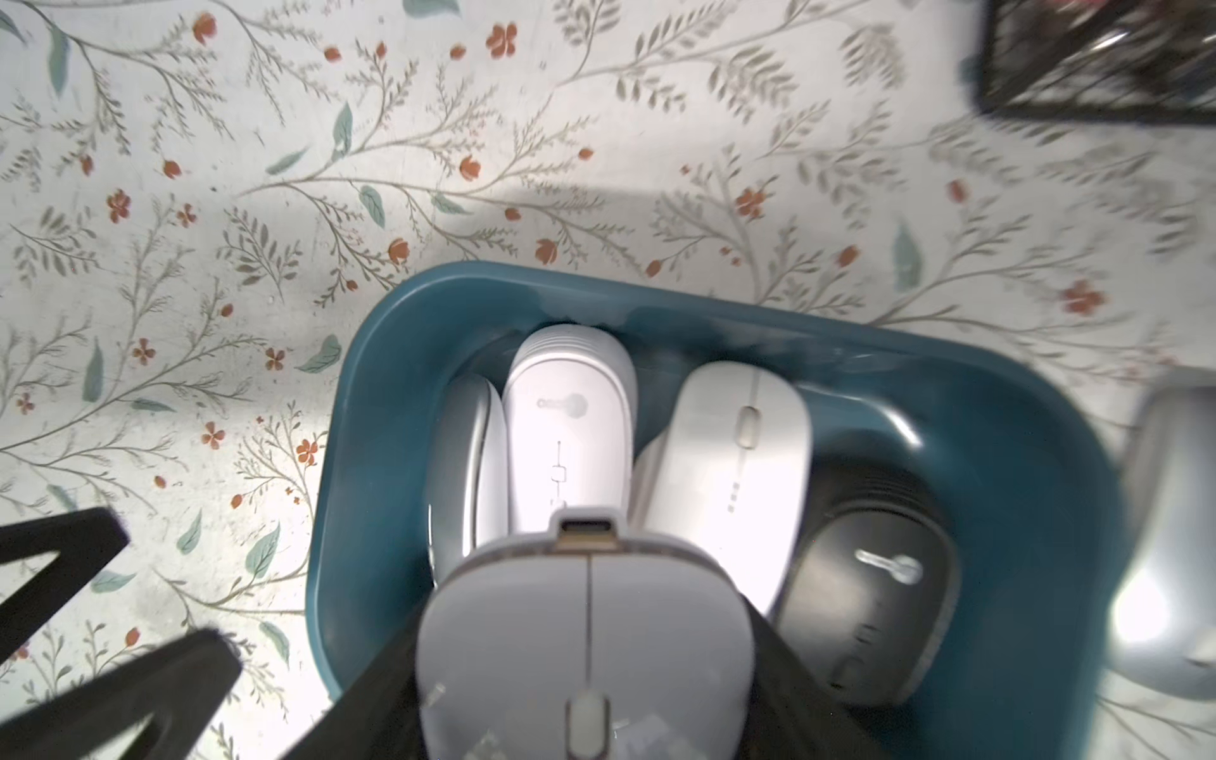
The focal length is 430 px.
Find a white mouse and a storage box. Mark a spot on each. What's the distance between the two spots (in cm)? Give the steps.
White mouse: pixel (723, 461), depth ≈ 16.4 cm
Storage box: pixel (987, 407), depth ≈ 13.8 cm
Difference across the image ≈ 8.0 cm
Depth difference = 16.4 - 13.8 = 2.6 cm
Total distance = √(difference across the image² + depth difference²) = √(8.0² + 2.6²) = 8.4 cm
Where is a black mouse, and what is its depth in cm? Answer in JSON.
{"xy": [869, 579], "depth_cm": 15.5}
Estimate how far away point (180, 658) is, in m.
0.091
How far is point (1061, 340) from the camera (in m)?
0.176
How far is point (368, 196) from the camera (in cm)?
21.6
